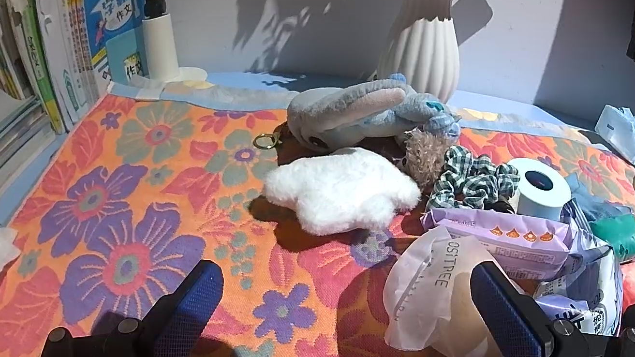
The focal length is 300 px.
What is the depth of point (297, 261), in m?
0.17
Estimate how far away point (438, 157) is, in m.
0.20
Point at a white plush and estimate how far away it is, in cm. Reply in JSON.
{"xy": [348, 188], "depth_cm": 16.8}
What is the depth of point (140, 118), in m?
0.27
